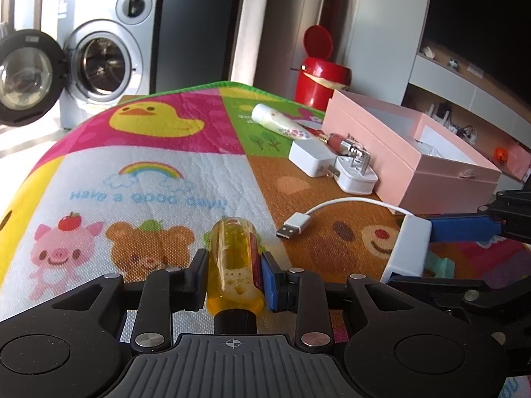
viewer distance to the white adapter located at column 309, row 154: 27.2cm
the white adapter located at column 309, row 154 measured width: 4.7cm
